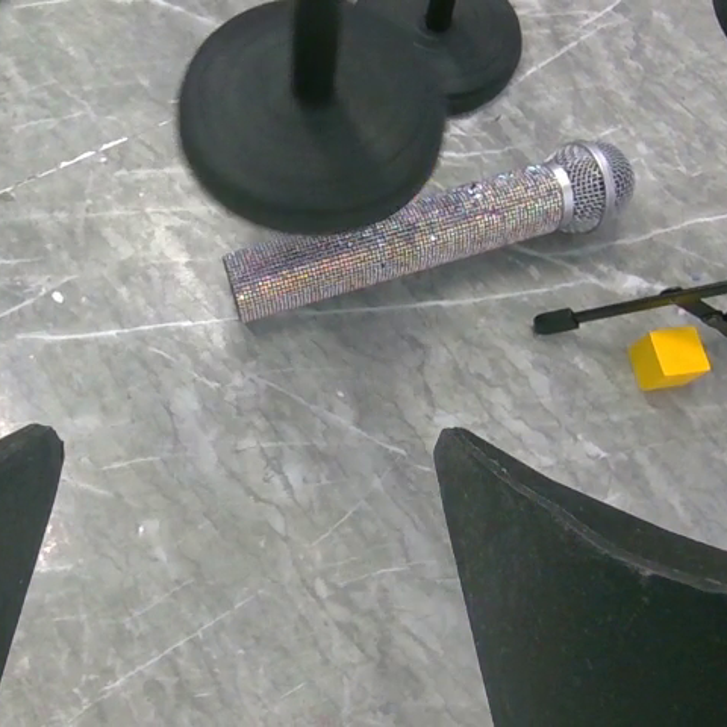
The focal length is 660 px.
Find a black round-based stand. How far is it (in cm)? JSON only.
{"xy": [311, 102], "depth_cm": 25.6}
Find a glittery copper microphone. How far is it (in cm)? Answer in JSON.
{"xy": [565, 193], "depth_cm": 35.2}
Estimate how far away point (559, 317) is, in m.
0.35
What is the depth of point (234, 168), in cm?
25.3
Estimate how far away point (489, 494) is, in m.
0.11
